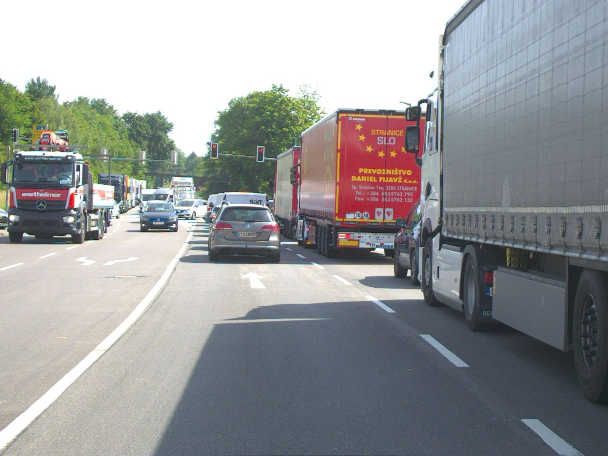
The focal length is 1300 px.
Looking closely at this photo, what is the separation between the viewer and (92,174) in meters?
45.2

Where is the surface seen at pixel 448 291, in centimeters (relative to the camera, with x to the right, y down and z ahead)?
(203, 88, 1823)

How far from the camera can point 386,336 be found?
15.1 m

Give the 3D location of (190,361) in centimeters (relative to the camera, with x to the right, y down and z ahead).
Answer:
(-110, 128, 1261)

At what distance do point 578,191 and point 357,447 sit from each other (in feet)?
10.5

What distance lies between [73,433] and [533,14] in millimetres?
6310

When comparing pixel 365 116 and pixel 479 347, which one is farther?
pixel 365 116

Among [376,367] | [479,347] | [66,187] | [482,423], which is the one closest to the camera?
[482,423]

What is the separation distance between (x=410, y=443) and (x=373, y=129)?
25.5m

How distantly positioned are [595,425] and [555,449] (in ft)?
2.93

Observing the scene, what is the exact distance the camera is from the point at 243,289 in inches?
883

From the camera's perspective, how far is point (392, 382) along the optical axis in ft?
37.2

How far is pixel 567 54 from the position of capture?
1061cm

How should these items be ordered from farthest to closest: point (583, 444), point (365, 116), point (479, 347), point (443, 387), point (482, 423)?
point (365, 116)
point (479, 347)
point (443, 387)
point (482, 423)
point (583, 444)

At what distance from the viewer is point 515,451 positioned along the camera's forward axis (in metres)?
8.05

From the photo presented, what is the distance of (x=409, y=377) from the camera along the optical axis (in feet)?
38.0

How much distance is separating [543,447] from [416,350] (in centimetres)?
547

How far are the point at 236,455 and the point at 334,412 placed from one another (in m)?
1.83

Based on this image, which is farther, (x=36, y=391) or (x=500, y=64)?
(x=500, y=64)

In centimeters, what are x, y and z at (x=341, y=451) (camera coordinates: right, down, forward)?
(23, 138, 812)

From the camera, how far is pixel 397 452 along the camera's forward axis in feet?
26.5

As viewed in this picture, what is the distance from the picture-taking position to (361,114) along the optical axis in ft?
110

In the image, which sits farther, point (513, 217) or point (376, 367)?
point (513, 217)
